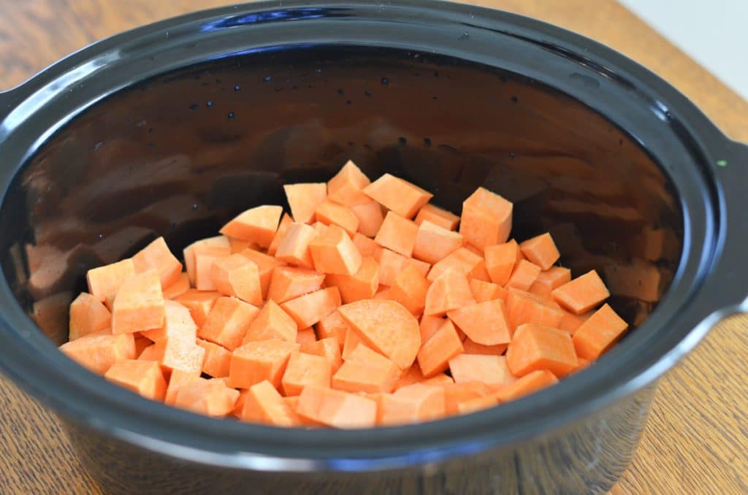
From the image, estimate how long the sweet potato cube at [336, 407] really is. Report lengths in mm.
32
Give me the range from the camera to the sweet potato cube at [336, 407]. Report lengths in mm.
499
